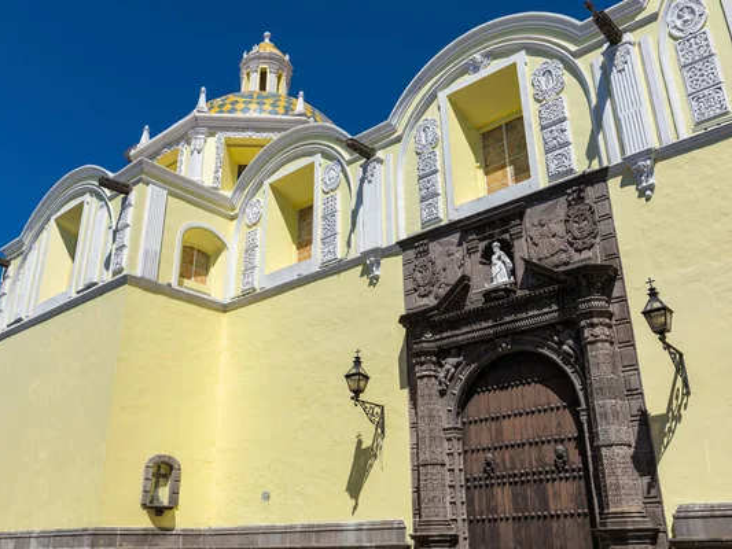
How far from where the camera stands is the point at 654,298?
614cm

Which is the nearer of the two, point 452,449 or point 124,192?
point 452,449

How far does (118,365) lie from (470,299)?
184 inches

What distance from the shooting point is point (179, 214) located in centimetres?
1059

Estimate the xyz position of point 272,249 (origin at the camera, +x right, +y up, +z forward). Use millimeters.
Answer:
(-1453, 395, 10683)

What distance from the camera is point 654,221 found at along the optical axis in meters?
6.76

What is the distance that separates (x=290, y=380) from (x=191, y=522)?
227cm

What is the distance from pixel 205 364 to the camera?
10126 mm

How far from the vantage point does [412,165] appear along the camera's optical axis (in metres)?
9.13

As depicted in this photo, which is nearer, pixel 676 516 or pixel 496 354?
pixel 676 516

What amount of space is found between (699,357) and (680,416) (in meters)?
0.55

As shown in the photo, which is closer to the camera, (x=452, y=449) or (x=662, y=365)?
(x=662, y=365)

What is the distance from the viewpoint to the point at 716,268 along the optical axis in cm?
624

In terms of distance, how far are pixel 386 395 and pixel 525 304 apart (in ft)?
6.80

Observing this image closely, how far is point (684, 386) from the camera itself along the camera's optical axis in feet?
19.9

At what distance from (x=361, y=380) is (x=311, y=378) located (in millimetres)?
1215

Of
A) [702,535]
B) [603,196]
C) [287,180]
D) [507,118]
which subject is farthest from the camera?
[287,180]

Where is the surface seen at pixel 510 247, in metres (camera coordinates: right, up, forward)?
(1.61, 0.30, 7.67)

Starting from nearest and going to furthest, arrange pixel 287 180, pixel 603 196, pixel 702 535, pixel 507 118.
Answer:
pixel 702 535 → pixel 603 196 → pixel 507 118 → pixel 287 180

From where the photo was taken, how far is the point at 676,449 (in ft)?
19.7

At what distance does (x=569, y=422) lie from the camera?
6760mm

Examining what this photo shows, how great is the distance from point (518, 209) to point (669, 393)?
254cm

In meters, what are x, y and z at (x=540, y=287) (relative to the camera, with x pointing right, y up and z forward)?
(1.83, -0.14, 7.21)
